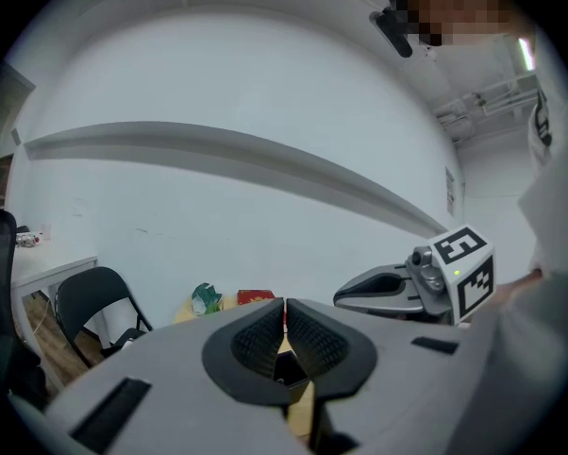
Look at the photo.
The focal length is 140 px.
[INFO] range to the spot at column 185, row 277 (metres): 0.618
[INFO] excess range of the spot at column 361, row 188 relative to the spot at column 352, row 337 (metres): 0.772
[INFO] the spot at column 258, row 178 depth (from camera) (metres): 0.691
[INFO] range to the spot at column 164, row 165 (metres): 0.565
